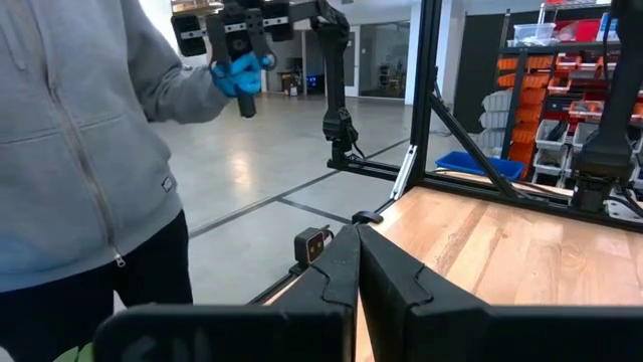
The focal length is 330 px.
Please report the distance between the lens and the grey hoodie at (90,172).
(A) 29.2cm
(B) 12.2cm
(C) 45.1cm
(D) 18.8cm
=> C
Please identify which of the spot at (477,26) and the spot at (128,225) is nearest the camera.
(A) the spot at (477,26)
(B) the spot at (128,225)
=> B
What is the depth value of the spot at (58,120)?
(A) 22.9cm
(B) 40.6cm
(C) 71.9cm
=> B
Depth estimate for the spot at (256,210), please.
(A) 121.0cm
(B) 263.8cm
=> B
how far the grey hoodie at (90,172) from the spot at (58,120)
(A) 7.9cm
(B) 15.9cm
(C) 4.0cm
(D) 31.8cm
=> A
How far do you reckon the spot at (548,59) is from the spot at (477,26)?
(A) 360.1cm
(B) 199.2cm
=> B
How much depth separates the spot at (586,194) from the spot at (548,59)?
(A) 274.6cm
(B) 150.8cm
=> B
